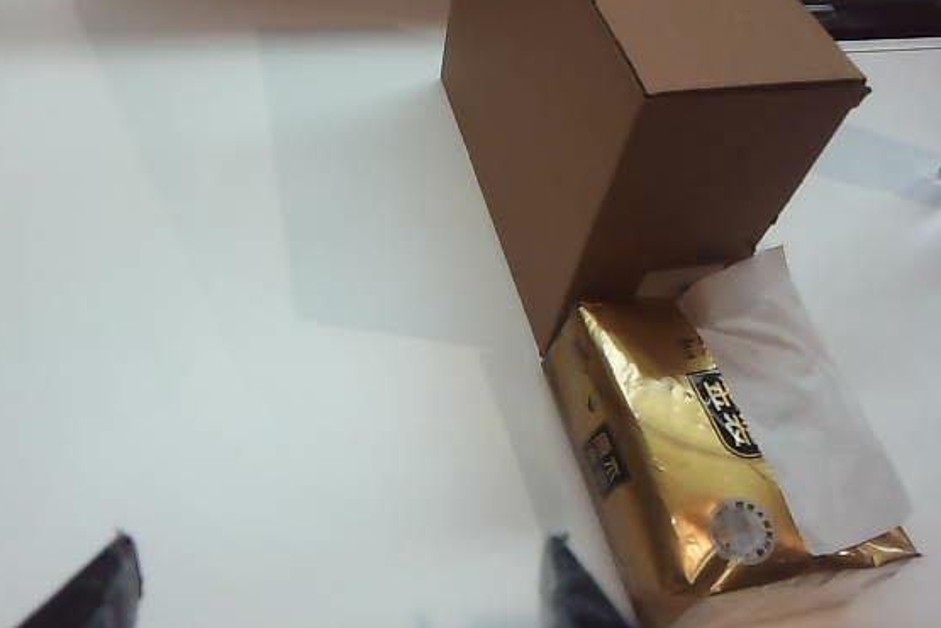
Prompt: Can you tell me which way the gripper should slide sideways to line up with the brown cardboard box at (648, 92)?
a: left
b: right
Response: b

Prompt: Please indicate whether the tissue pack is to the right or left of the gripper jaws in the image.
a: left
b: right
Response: b

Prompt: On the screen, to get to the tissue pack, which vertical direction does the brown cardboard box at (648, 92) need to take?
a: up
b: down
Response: b

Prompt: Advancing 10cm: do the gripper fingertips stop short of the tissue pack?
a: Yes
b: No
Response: a

